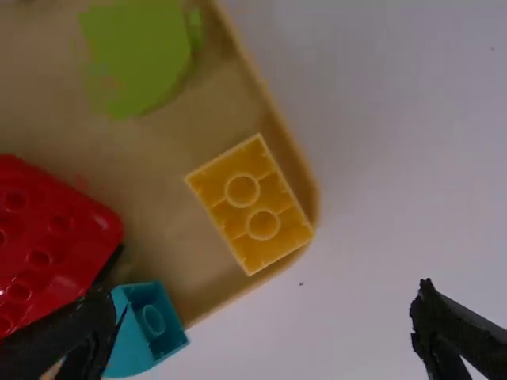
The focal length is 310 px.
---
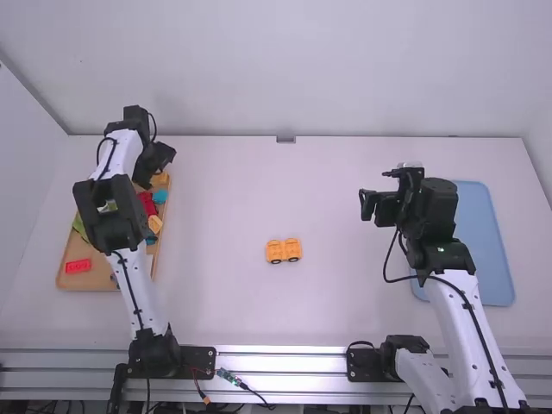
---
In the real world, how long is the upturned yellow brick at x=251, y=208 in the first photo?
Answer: The longest visible dimension of the upturned yellow brick at x=251, y=208 in the first photo is 0.048m.
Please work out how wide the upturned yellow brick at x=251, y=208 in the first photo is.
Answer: A grasp on the upturned yellow brick at x=251, y=208 in the first photo requires a jaw opening of about 0.032m.
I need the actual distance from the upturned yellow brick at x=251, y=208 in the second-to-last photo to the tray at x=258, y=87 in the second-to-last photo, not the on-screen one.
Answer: The distance separating the upturned yellow brick at x=251, y=208 in the second-to-last photo and the tray at x=258, y=87 in the second-to-last photo is roughly 0.050m.
